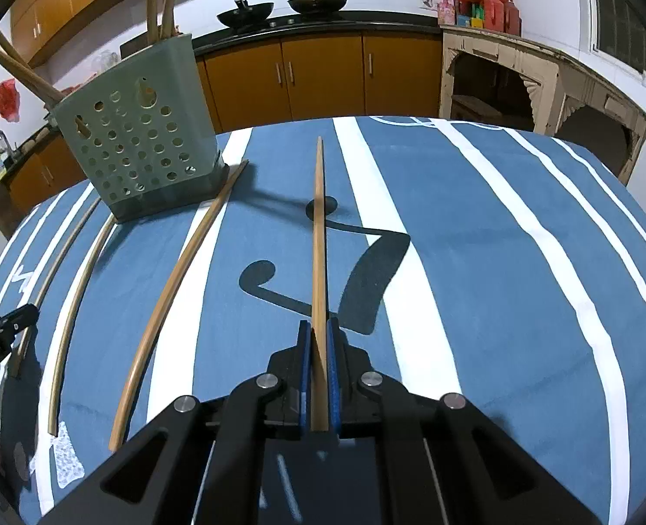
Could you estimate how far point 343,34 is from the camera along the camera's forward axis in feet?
2.891

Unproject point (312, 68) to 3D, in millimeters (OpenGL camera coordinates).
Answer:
(-46, 907, -1014)

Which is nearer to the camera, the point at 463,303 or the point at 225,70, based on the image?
the point at 463,303

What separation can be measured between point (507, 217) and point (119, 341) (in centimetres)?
29.4

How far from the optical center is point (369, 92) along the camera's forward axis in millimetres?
1120

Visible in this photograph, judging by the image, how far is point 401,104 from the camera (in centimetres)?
117.2

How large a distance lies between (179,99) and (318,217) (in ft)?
0.440

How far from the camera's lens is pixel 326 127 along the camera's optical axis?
0.945ft

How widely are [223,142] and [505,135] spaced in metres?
0.380

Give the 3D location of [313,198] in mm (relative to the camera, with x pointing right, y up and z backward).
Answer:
(-7, 49, -199)

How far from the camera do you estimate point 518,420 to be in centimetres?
8.6

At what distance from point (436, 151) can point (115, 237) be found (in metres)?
0.331

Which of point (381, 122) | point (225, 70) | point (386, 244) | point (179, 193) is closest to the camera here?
point (386, 244)

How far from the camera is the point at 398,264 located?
0.504 ft

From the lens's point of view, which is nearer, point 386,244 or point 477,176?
point 386,244

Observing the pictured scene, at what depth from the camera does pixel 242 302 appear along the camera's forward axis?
0.474ft

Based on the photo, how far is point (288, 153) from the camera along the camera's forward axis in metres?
0.253

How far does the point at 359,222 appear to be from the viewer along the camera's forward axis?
17.9cm

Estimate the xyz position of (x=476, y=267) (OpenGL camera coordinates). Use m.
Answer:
(0.095, -0.003, -0.147)

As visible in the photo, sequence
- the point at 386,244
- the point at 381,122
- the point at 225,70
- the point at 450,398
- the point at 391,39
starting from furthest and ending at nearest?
the point at 225,70
the point at 391,39
the point at 381,122
the point at 386,244
the point at 450,398

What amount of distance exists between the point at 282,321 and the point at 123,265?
0.146 meters

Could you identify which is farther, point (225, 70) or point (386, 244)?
point (225, 70)

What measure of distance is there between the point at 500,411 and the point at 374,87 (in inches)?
54.47
